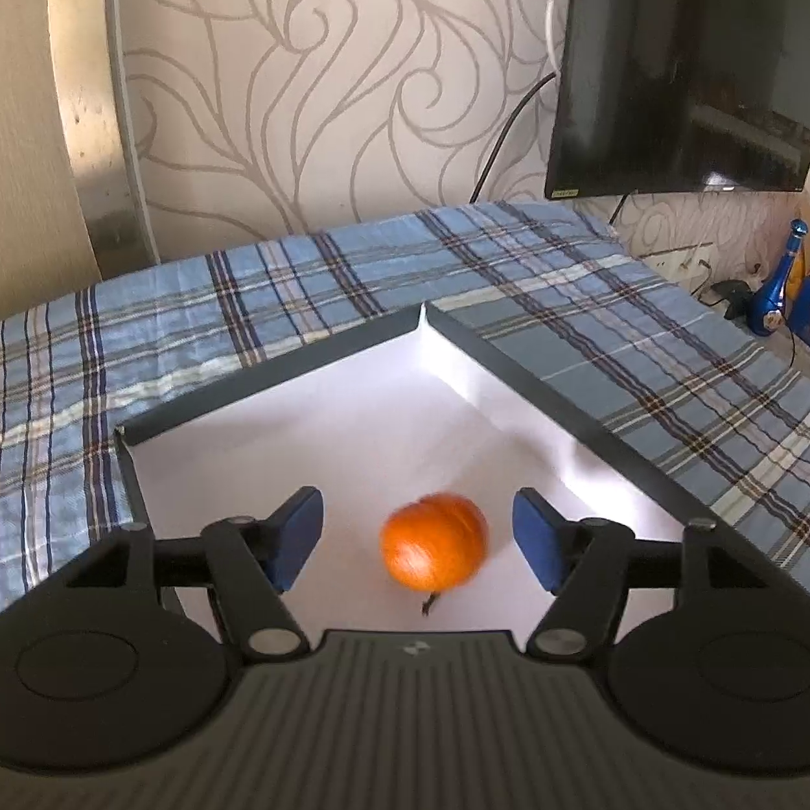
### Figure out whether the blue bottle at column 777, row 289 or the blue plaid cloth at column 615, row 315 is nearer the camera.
the blue plaid cloth

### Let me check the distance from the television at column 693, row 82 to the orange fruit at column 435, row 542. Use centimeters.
about 73.0 cm

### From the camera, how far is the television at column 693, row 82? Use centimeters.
about 52.1 cm

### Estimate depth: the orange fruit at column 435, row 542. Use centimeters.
about 15.9 cm

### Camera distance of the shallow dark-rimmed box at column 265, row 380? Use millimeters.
about 224 mm

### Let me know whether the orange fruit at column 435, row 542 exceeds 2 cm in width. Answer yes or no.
yes

